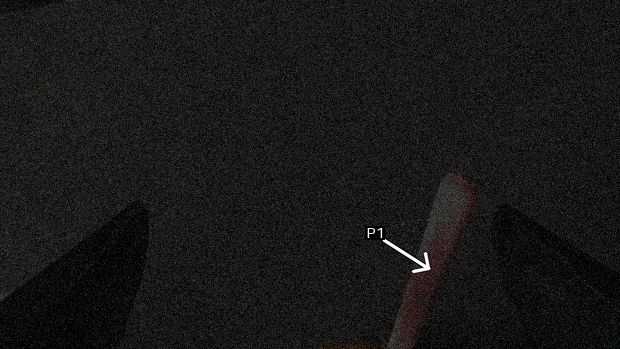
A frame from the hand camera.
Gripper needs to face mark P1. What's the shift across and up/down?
0.025 m right, 0.007 m down.

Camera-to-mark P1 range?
0.094 m.

